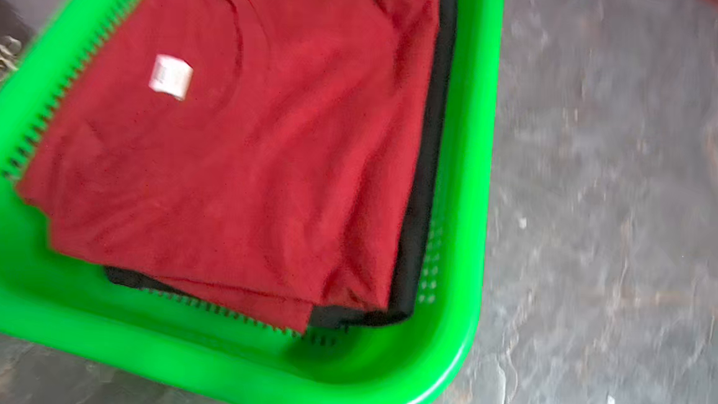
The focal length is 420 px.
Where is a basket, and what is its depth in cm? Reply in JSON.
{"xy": [130, 328], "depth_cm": 18.3}
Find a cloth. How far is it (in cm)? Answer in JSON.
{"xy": [237, 188], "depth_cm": 26.6}
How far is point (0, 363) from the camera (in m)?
0.260
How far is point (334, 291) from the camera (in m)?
0.239
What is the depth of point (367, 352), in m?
0.240
